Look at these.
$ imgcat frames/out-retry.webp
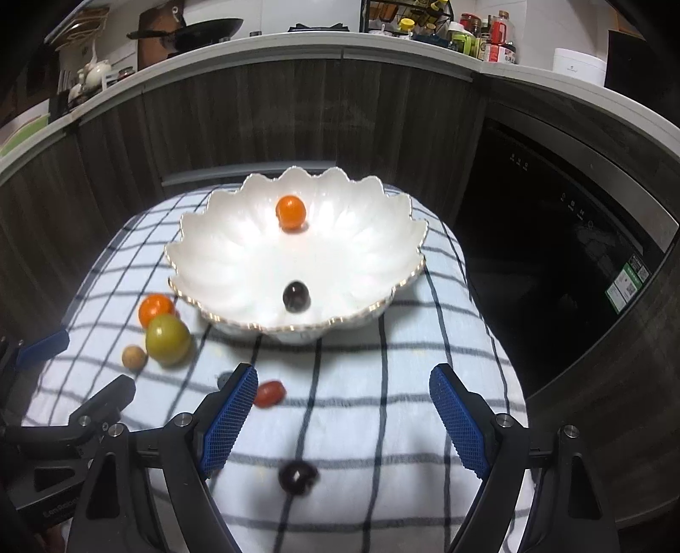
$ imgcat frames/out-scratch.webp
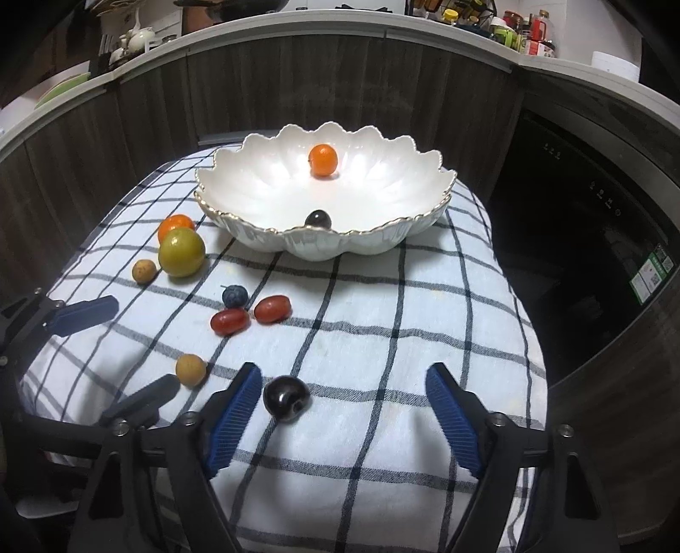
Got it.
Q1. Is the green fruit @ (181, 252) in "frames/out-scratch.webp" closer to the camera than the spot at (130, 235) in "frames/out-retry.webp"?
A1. yes

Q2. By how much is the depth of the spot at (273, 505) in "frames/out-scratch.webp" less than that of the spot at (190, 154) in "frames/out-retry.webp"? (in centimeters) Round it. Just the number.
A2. 51

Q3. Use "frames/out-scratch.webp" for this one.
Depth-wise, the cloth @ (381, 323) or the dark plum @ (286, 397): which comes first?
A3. dark plum

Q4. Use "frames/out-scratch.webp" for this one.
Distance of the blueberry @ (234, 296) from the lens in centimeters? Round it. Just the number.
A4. 20

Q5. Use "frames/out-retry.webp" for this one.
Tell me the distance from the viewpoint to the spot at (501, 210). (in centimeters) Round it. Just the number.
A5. 54

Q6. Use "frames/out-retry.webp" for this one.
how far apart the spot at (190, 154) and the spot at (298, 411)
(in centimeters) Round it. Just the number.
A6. 80

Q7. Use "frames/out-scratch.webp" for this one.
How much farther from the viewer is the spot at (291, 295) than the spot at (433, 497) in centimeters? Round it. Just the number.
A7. 10

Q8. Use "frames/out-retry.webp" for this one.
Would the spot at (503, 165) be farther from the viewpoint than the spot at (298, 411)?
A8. yes

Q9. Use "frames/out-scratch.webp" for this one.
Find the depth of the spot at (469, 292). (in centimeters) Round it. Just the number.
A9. 22

